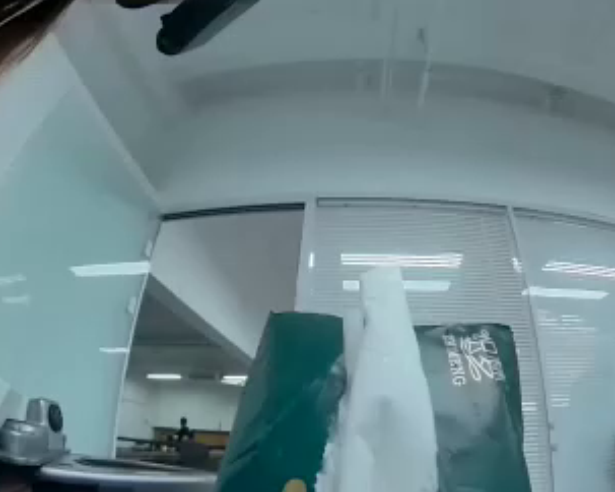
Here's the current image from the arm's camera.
**What is the distance between the camera and the surface at (569,291)?
Options: 1.2 metres | 2.5 metres | 0.6 metres**
1.2 metres

**How far is the surface at (540,387) located from the surface at (210,263)?
Options: 2.4 metres | 1.4 metres**
2.4 metres

**How much more distant than the surface at (540,387) is the surface at (388,204)?
Options: 0.7 metres | 0.4 metres | 1.2 metres**
0.7 metres

